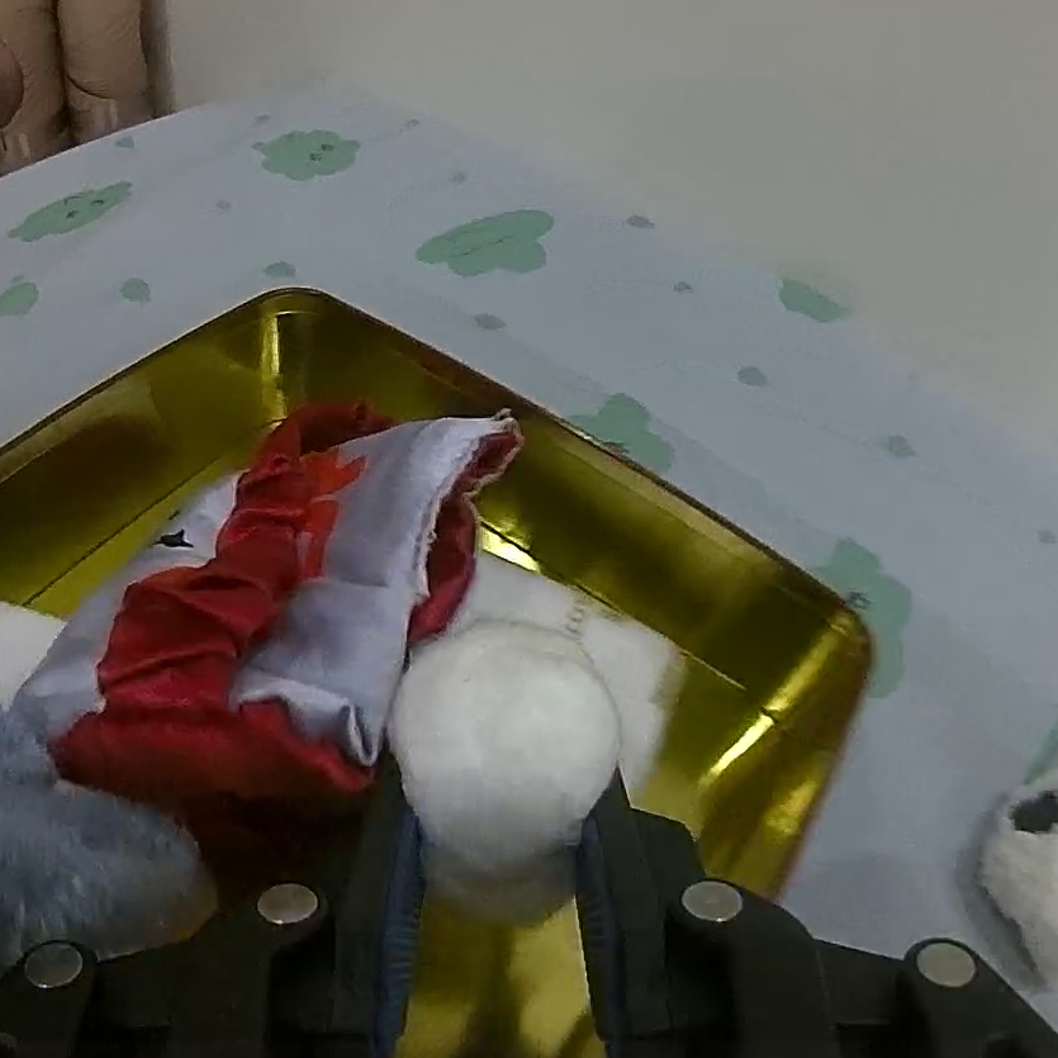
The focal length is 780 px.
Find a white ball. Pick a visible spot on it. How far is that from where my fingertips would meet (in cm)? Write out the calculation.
Where the fingertips would meet: at (507, 768), depth ≈ 12.9 cm
White ball: at (506, 736), depth ≈ 9.5 cm
Forward = object depth − fingertip depth = 9.5 − 12.9 = -3.4 cm
Right of the fingertips ≈ 0.0 cm
Down from the fingertips ≈ -1.4 cm
Total distance = √(forward² + right² + down²) = √((-3.4)² + 0.0² + (-1.4)²) = 3.7 cm
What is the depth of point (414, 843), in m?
0.093
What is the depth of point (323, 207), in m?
0.321
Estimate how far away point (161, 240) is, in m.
0.288
